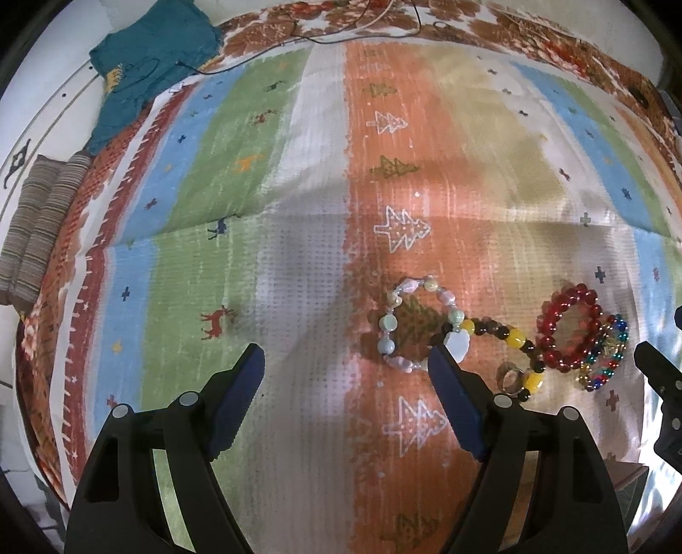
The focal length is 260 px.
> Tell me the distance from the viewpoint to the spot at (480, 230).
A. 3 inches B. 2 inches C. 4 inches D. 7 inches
D
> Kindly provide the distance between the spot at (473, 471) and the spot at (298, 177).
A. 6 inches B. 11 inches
B
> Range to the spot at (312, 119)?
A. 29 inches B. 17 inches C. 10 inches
C
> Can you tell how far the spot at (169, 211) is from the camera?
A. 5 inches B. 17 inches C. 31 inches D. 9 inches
D
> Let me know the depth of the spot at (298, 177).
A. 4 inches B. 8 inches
B
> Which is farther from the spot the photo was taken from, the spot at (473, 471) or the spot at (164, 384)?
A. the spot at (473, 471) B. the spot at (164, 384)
B
